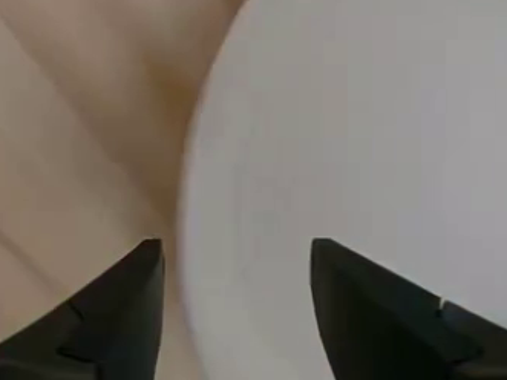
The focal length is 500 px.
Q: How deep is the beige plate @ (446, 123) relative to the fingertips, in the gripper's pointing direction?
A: 8.1 cm
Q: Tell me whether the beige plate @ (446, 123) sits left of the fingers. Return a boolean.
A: false
